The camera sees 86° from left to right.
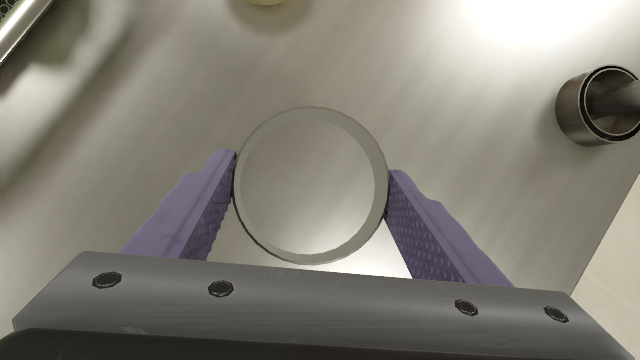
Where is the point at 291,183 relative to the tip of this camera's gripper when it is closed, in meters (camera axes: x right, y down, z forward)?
(-0.019, 0.003, 0.104)

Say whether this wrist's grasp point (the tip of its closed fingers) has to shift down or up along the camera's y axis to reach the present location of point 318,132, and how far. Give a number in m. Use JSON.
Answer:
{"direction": "up", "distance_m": 0.041}

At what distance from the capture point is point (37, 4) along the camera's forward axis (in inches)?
9.25

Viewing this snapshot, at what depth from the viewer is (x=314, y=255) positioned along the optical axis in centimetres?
19.0

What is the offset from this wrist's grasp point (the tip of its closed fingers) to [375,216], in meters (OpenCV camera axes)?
(0.035, 0.020, -0.002)

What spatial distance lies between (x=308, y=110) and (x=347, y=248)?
75 mm

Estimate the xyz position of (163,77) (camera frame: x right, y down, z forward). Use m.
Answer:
(-0.129, -0.084, 0.281)

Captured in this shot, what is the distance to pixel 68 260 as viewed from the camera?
267 millimetres

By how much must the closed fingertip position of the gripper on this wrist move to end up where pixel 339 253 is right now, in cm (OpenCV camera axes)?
(1.5, 3.8, -0.6)

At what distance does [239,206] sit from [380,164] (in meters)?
0.077

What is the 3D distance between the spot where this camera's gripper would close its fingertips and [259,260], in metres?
0.127

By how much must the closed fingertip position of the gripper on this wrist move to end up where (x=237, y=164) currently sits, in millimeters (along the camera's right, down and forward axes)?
(-36, -8, -16)

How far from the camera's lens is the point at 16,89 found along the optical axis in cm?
26.8

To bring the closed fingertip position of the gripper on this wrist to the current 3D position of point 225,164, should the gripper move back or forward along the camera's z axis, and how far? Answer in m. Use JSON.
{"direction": "back", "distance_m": 0.030}

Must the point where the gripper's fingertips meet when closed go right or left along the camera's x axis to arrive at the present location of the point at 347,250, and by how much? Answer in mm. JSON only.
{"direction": "right", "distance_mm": 19}

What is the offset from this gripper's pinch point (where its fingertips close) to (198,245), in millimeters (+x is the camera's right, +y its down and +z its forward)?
(-34, 21, -75)

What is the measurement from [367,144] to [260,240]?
7.7 centimetres

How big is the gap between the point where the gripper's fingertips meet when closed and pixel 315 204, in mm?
107

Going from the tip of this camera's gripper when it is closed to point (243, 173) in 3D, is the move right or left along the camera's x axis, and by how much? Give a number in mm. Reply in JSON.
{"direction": "left", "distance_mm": 59}

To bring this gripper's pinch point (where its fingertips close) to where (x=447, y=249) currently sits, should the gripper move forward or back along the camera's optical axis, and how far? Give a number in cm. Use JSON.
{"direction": "back", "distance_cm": 7.1}
